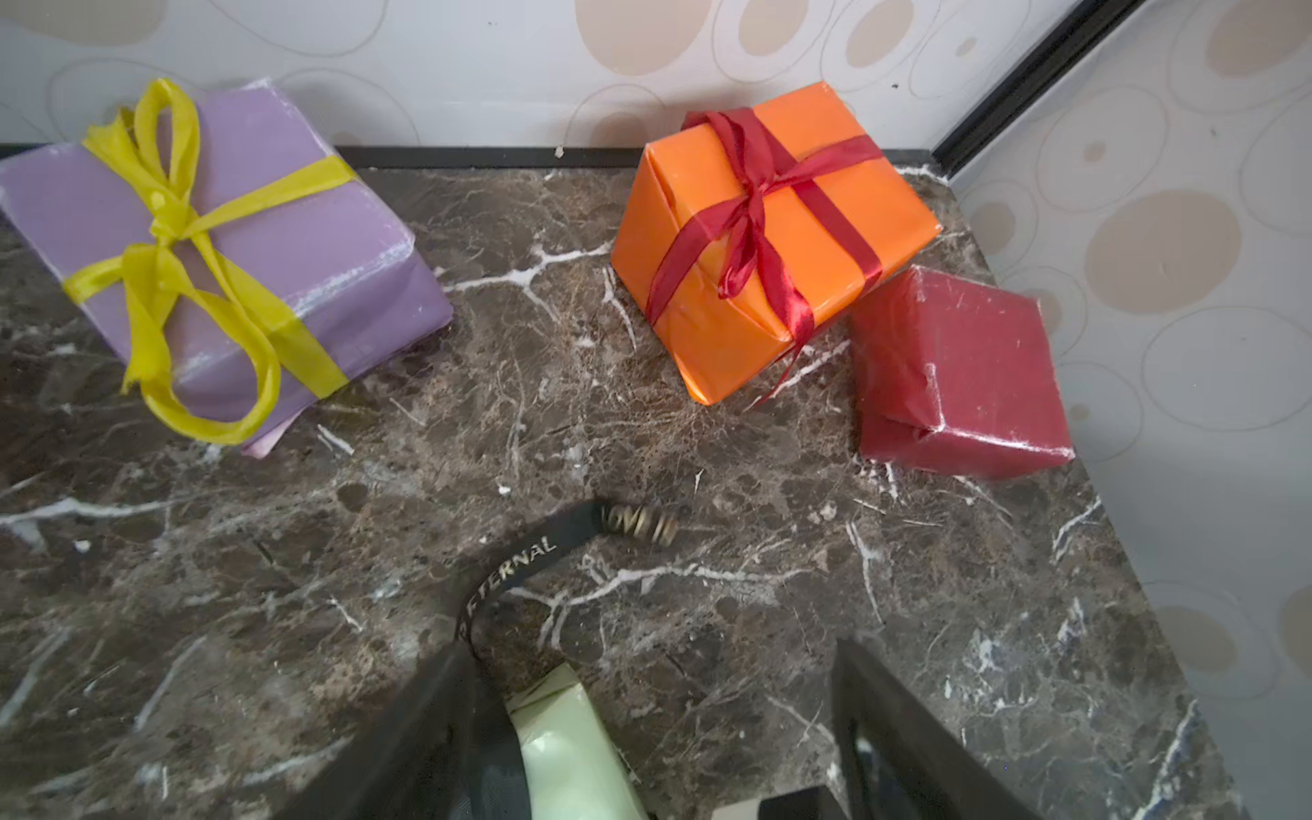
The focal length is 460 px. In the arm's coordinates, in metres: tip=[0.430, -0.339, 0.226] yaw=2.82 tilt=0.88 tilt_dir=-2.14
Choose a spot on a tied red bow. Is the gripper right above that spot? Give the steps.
Tied red bow: pixel (753, 206)
Spot straight below the gripper: (555, 625)
Error right in the picture ≈ 0.086 m
Error up in the picture ≈ 0.212 m
Picture right, in the arm's axes = (cos(yaw), sin(yaw)) = (cos(2.82), sin(2.82)) = (-0.949, 0.316)
Picture up, in the arm's axes = (-sin(yaw), cos(yaw)) = (-0.316, -0.949)
Move = error right × picture right + error up × picture up = 0.086 × (-0.949, 0.316) + 0.212 × (-0.316, -0.949) = (-0.149, -0.174) m
Goal = tip + move = (0.430, -0.339) + (-0.149, -0.174) = (0.281, -0.513) m
Length of the move = √((-0.149)² + (-0.174)²) = 0.229 m
Lined up (within 0.02 m)? 0.229 ≥ 0.02, so no
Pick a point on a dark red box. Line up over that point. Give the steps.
Dark red box: pixel (957, 371)
Spot straight below the gripper: (555, 625)
Error right in the picture ≈ 0.270 m
Error up in the picture ≈ 0.158 m
Picture right, in the arm's axes = (cos(yaw), sin(yaw)) = (cos(2.82), sin(2.82)) = (-0.949, 0.316)
Picture up, in the arm's axes = (-sin(yaw), cos(yaw)) = (-0.316, -0.949)
Move = error right × picture right + error up × picture up = 0.270 × (-0.949, 0.316) + 0.158 × (-0.316, -0.949) = (-0.306, -0.065) m
Goal = tip + move = (0.430, -0.339) + (-0.306, -0.065) = (0.124, -0.404) m
Length of the move = √((-0.306)² + (-0.065)²) = 0.313 m
Lined up before moving (within 0.02 m)? 0.313 ≥ 0.02, so no
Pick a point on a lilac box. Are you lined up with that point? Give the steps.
Lilac box: pixel (283, 247)
Spot straight below the gripper: (555, 625)
Error right in the picture ≈ -0.154 m
Error up in the picture ≈ 0.167 m
Picture right, in the arm's axes = (cos(yaw), sin(yaw)) = (cos(2.82), sin(2.82)) = (-0.949, 0.316)
Picture up, in the arm's axes = (-sin(yaw), cos(yaw)) = (-0.316, -0.949)
Move = error right × picture right + error up × picture up = -0.154 × (-0.949, 0.316) + 0.167 × (-0.316, -0.949) = (0.093, -0.207) m
Goal = tip + move = (0.430, -0.339) + (0.093, -0.207) = (0.523, -0.546) m
Length of the move = √(0.093² + (-0.207)²) = 0.227 m
Lined up (within 0.02 m)? 0.227 ≥ 0.02, so no
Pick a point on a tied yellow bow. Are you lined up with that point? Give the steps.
Tied yellow bow: pixel (176, 234)
Spot straight below the gripper: (555, 625)
Error right in the picture ≈ -0.190 m
Error up in the picture ≈ 0.159 m
Picture right, in the arm's axes = (cos(yaw), sin(yaw)) = (cos(2.82), sin(2.82)) = (-0.949, 0.316)
Picture up, in the arm's axes = (-sin(yaw), cos(yaw)) = (-0.316, -0.949)
Move = error right × picture right + error up × picture up = -0.190 × (-0.949, 0.316) + 0.159 × (-0.316, -0.949) = (0.130, -0.211) m
Goal = tip + move = (0.430, -0.339) + (0.130, -0.211) = (0.560, -0.550) m
Length of the move = √(0.130² + (-0.211)²) = 0.248 m
Lined up (within 0.02 m)? 0.248 ≥ 0.02, so no
